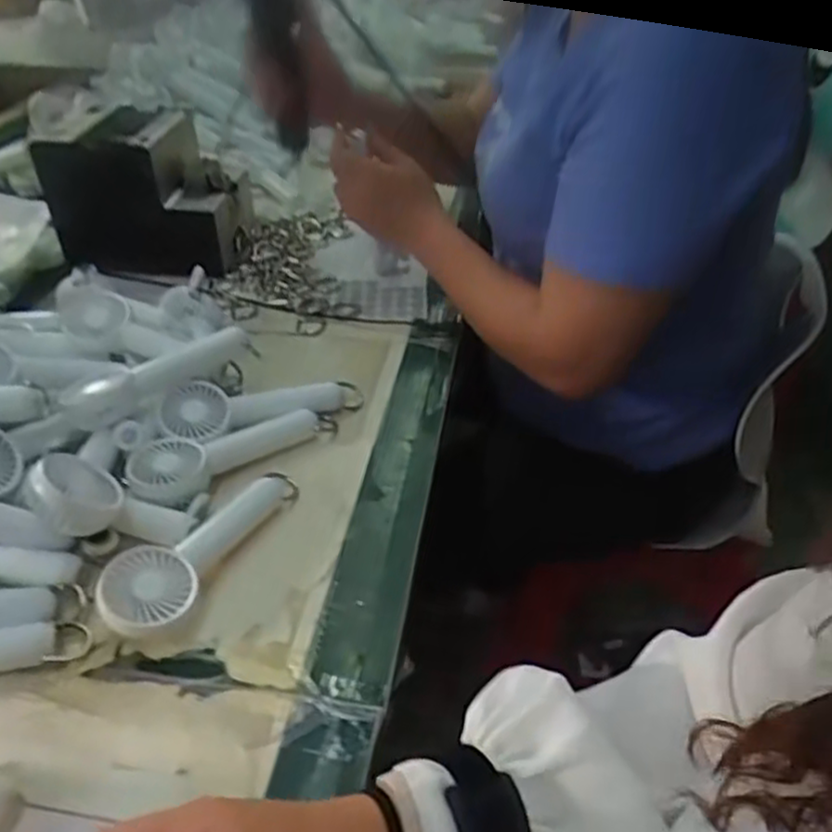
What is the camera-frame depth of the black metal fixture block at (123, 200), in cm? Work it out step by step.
Edges: (37, 175), (245, 176)
Physical size across the line of sight ≈ 22.5 cm
Size in the image = √((245 − 37)² + (176 − 175)²) = 208 px
Focal length ≈ 730 px
Distance = focal length × physical size ÷ size in the image = 730 × 22.5 ÷ 208 = 79.0 cm
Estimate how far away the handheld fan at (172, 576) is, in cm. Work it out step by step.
Edges: (95, 604), (298, 494)
Physical size across the line of sight ≈ 15.5 cm
Size in the image = √((298 − 95)² + (604 − 494)²) = 231 px
Distance = focal length × physical size ÷ size in the image = 730 × 15.5 ÷ 231 = 49.0 cm
